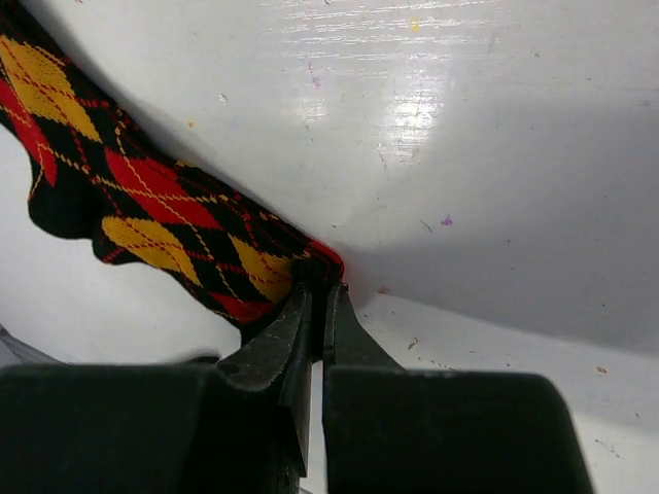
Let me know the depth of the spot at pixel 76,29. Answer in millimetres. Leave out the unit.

145

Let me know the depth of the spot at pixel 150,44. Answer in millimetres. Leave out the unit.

133

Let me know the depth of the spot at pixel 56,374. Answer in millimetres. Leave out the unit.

34

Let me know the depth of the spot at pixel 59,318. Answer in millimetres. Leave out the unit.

396

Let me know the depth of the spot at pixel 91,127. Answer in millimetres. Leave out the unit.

161

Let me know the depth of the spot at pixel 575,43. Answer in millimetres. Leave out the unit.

80

